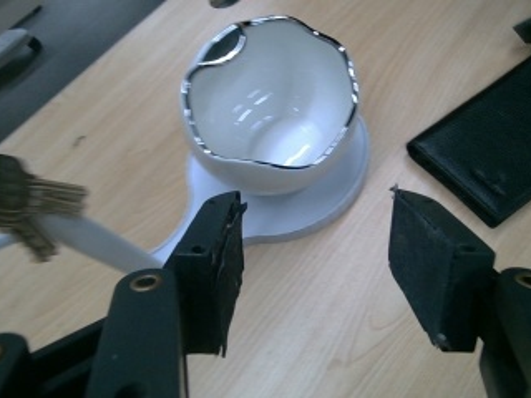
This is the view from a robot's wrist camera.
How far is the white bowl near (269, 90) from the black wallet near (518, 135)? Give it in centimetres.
20.7 cm.

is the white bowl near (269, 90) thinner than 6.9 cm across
No.

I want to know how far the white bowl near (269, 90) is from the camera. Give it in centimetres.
32.0 cm.

